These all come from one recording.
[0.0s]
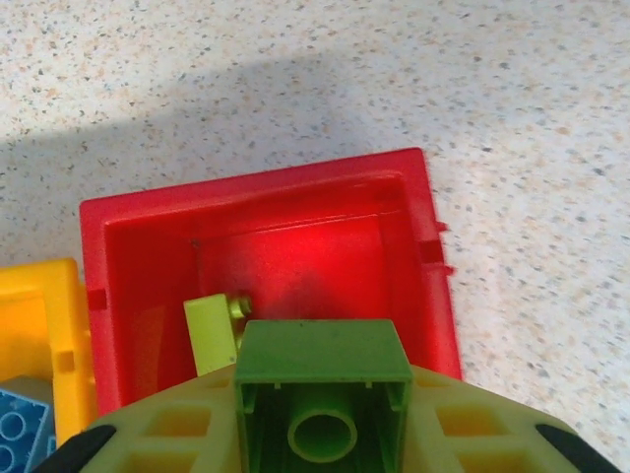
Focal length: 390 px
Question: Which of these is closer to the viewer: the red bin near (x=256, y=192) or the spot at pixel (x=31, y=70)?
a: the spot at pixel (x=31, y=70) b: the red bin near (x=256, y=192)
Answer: b: the red bin near (x=256, y=192)

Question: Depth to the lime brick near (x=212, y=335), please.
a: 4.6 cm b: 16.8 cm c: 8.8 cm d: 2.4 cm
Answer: b: 16.8 cm

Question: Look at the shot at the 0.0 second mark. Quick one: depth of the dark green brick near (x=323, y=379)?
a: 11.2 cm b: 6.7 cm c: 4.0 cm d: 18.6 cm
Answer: b: 6.7 cm

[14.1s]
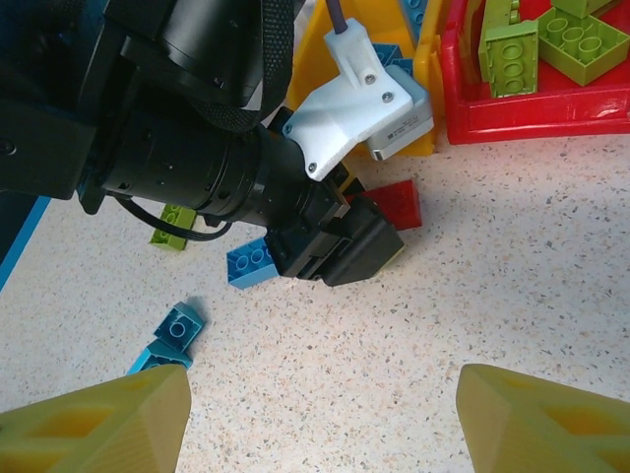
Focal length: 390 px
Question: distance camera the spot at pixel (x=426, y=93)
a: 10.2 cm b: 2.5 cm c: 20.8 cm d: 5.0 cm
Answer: c: 20.8 cm

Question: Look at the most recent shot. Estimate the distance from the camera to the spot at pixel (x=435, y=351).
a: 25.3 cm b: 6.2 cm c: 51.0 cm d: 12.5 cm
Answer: a: 25.3 cm

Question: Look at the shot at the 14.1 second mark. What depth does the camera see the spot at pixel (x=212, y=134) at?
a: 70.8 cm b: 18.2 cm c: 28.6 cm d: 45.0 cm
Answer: b: 18.2 cm

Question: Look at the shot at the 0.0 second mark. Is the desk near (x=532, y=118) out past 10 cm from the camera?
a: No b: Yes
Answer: b: Yes

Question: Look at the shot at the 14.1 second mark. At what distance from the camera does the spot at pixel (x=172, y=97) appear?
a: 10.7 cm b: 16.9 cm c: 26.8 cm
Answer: b: 16.9 cm

